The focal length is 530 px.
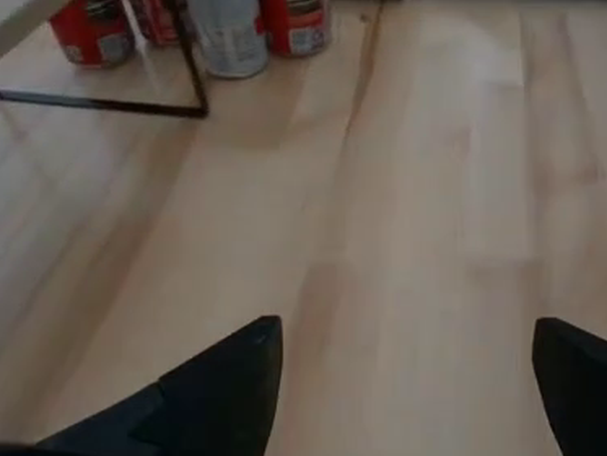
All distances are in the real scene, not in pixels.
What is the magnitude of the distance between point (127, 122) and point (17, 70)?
0.154 metres

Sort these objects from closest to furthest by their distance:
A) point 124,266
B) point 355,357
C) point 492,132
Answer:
point 355,357 < point 124,266 < point 492,132

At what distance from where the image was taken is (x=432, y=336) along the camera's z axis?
0.277m

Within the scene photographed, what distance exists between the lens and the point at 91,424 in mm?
66

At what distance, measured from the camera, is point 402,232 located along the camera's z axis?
33.0 cm

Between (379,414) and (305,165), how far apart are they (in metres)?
0.194

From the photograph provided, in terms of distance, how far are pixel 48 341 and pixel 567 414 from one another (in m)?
0.292

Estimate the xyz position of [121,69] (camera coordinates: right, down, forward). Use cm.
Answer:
(-16.1, -14.2, 50.2)

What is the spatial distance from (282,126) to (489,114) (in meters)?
0.161

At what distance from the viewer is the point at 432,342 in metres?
0.275

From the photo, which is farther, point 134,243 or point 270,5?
point 270,5

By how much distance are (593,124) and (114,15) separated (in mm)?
405

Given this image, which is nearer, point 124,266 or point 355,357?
point 355,357

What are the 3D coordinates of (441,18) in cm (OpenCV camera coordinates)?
(13.6, -20.4, 51.0)

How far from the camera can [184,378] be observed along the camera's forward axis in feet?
0.255

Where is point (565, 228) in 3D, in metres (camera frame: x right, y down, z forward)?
(0.166, 0.000, 0.316)

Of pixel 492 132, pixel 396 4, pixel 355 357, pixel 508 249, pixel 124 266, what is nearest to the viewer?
pixel 355 357

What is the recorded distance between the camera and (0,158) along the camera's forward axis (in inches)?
16.94

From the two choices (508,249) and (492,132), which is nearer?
(508,249)

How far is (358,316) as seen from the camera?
0.292 meters

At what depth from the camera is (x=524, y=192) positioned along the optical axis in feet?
1.118

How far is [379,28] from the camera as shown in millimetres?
506

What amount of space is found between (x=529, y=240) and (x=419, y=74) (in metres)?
0.198
